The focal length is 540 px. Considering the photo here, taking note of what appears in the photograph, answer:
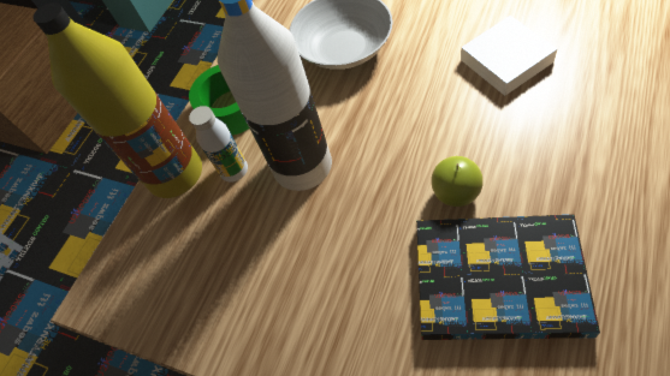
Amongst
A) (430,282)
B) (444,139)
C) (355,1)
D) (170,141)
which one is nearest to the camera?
(430,282)

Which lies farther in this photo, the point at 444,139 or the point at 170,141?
the point at 444,139

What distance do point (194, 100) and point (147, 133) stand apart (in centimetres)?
15.6

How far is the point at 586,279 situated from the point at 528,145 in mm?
207

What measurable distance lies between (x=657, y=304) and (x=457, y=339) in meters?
0.23

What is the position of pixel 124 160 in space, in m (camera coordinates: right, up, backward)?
(-0.276, 0.037, -0.718)

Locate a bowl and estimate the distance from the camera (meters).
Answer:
[342, 29], 0.909 meters

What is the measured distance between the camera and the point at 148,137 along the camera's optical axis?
0.69 m

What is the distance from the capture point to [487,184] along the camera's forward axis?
0.72 metres

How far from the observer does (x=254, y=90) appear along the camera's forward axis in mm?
581

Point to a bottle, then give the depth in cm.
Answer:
[118, 103], 62.6 cm

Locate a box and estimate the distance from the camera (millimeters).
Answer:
[504,279], 629 millimeters

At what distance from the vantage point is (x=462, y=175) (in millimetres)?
665

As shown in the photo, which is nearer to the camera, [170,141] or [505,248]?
[505,248]

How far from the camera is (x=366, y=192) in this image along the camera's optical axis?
745 mm

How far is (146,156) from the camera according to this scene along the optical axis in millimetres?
707

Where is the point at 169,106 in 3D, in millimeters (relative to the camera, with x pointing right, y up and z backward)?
(-630, 312, -2062)

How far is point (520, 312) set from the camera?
23.90 inches

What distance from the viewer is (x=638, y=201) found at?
0.67 metres

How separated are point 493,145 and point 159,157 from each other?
45.6 centimetres
